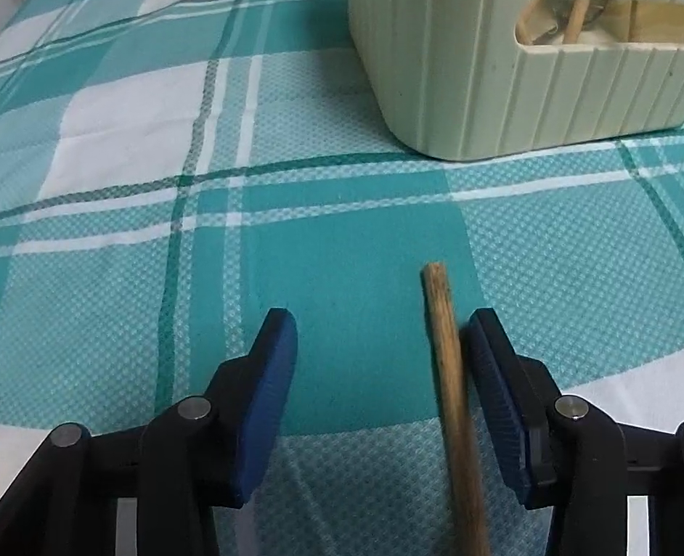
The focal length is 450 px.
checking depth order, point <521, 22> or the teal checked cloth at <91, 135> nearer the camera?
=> point <521, 22>
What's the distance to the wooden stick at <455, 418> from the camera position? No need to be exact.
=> about 11 cm
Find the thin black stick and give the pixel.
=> not in view
